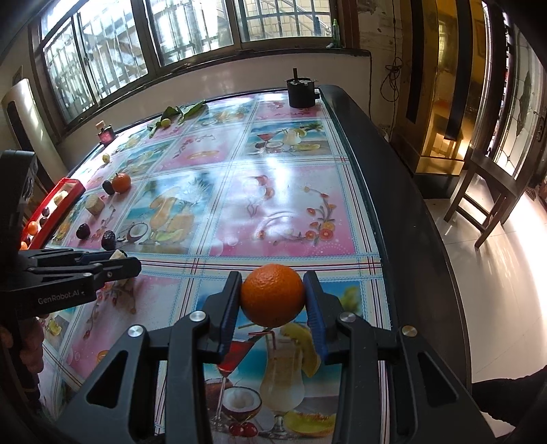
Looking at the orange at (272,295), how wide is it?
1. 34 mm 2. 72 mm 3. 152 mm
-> 1
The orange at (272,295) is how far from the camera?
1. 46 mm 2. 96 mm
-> 2
